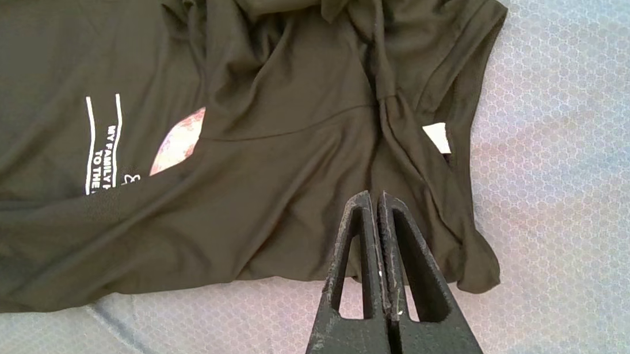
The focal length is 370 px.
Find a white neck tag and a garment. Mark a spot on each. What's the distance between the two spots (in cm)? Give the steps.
White neck tag: pixel (436, 137), depth ≈ 27.4 cm
Garment: pixel (261, 201), depth ≈ 29.0 cm
Difference across the image ≈ 14.1 cm
Depth difference = 29.0 - 27.4 = 1.6 cm
Straight-line distance = √(difference across the image² + depth difference²) = √(14.1² + 1.6²) = 14.2 cm
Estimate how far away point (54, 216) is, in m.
0.300
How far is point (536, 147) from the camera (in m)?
0.277
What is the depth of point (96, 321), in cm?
33.1
